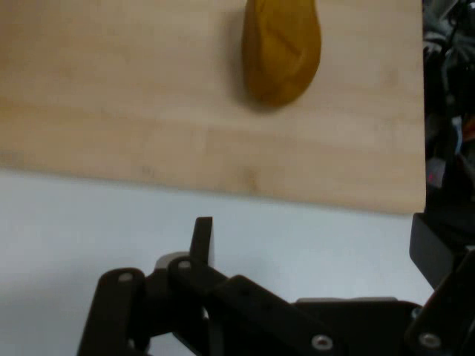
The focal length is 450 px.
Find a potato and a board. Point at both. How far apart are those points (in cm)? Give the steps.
Potato: pixel (281, 51), depth ~ 29.5 cm
Board: pixel (148, 112), depth ~ 32.3 cm
Offset across the image ~ 9.9 cm
Depth offset = 32.3 - 29.5 = 2.8 cm
Straight-line distance = sqrt(offset across the image**2 + depth offset**2) = sqrt(9.9**2 + 2.8**2) = 10.3 cm
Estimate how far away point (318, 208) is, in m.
0.330
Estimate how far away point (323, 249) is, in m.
0.323
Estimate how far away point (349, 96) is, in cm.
34.7
